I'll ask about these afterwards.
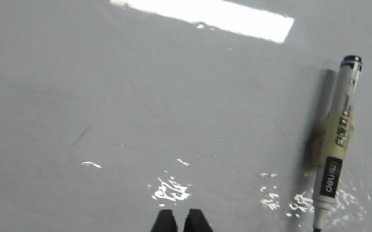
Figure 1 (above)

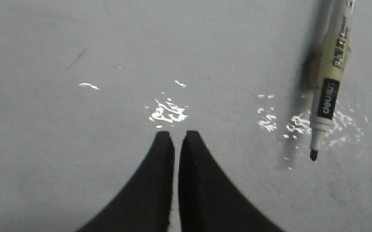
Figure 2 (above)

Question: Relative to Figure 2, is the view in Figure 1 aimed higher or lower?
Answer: Higher.

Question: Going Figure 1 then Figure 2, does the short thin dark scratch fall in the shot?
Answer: No.

